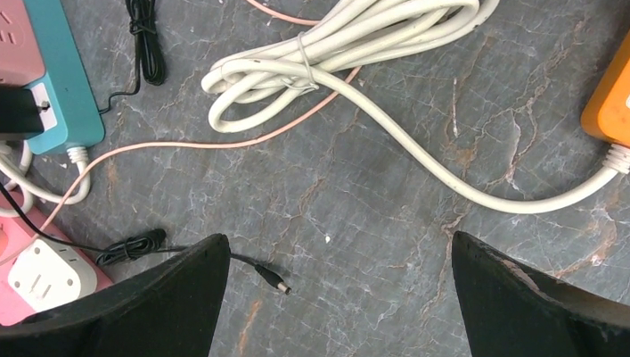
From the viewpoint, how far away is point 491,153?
215 millimetres

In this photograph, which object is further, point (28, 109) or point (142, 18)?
point (28, 109)

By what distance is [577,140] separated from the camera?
0.20 m

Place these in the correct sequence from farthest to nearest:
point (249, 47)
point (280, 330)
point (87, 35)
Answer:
1. point (87, 35)
2. point (280, 330)
3. point (249, 47)

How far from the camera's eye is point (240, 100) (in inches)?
10.27

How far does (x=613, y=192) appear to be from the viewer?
0.635 ft

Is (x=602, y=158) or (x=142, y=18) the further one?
(x=142, y=18)

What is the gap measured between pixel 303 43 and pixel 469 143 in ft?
0.36

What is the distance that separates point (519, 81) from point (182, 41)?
229 millimetres

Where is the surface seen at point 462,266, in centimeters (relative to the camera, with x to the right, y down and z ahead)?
(5.1, 3.0, 12.9)

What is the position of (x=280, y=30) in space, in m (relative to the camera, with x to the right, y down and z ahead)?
(-0.022, -0.096, 0.258)

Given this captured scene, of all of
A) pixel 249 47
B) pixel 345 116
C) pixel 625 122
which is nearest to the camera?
pixel 625 122

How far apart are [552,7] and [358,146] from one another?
0.13m

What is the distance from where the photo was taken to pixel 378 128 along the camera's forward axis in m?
0.24

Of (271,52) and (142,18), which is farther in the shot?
(142,18)

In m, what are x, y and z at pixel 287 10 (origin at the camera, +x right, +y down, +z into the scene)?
(-0.017, -0.108, 0.254)

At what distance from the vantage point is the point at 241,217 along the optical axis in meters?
0.29

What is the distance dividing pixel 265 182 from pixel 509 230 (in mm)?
163

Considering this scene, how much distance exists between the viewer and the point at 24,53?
0.29m

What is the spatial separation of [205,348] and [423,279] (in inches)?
6.24

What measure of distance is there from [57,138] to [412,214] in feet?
0.90

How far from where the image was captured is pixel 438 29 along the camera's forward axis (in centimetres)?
20.1

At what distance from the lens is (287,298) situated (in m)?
0.29
